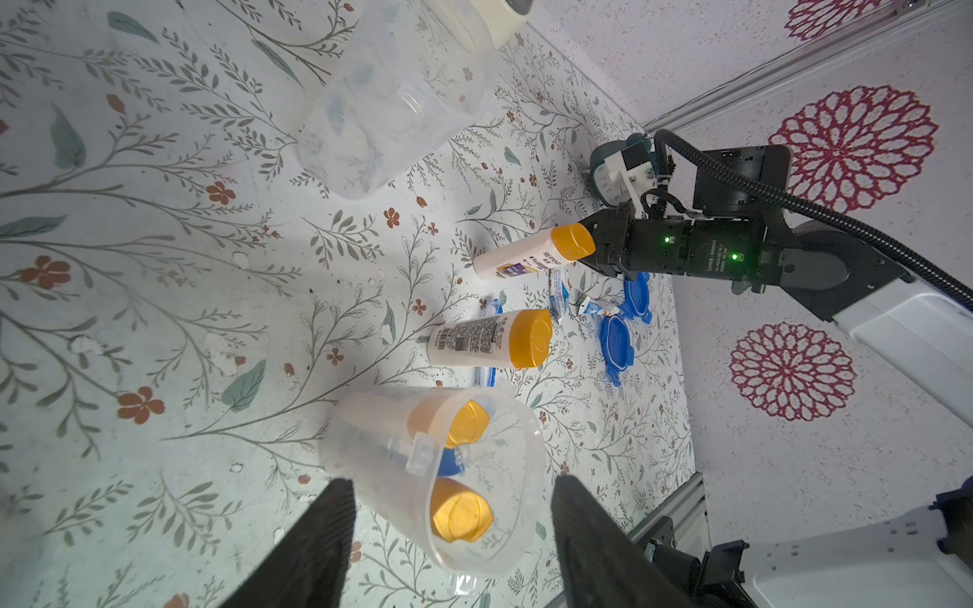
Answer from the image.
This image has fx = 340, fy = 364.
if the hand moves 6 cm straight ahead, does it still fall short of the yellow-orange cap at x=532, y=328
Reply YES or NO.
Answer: YES
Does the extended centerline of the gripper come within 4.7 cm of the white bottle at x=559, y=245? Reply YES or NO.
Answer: NO
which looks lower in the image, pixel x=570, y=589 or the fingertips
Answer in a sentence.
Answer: Pixel x=570, y=589 is lower in the image.
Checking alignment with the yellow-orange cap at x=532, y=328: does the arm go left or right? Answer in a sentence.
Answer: It's right for the yellow-orange cap at x=532, y=328.
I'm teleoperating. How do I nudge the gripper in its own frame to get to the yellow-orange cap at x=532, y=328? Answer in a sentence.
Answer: It's 4.7 cm right, 3.1 cm down and 13.5 cm forward in the gripper's frame.
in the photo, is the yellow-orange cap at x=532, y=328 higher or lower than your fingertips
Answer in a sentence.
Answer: In the photo, the yellow-orange cap at x=532, y=328 appears higher than the fingertips.
